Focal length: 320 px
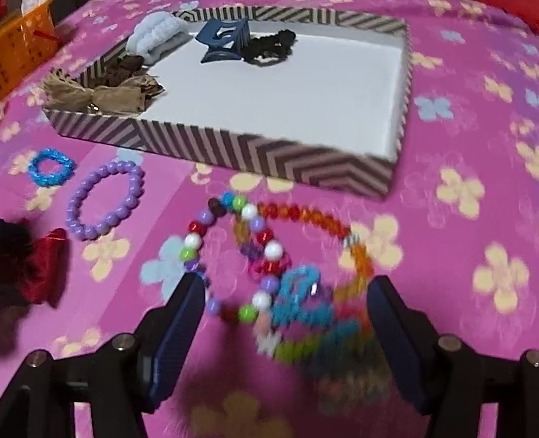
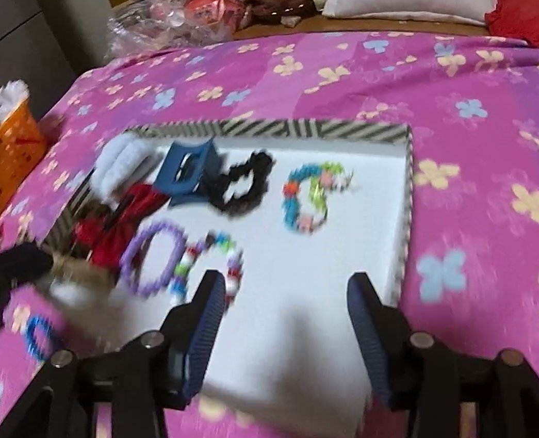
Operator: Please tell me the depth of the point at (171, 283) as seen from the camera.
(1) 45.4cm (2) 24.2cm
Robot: (2) 24.2cm
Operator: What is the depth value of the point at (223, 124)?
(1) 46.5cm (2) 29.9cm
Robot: (2) 29.9cm
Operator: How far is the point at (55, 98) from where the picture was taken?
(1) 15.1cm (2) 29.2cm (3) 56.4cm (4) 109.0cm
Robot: (4) 109.0cm
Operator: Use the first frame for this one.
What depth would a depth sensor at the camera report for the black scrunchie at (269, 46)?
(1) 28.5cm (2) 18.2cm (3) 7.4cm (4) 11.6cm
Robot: (1) 28.5cm
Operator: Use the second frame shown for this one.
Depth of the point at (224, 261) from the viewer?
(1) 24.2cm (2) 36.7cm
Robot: (1) 24.2cm
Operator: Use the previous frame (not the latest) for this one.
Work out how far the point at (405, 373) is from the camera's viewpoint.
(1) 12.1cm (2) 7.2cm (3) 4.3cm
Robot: (2) 7.2cm
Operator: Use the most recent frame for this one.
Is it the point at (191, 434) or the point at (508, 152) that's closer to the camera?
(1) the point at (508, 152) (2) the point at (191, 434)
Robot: (2) the point at (191, 434)
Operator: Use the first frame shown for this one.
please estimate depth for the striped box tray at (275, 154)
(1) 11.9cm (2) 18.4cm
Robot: (2) 18.4cm
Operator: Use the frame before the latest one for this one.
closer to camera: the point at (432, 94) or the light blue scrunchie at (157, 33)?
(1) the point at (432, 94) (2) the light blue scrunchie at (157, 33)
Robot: (1) the point at (432, 94)
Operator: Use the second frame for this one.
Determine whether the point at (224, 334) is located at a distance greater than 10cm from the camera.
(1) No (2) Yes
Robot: (2) Yes
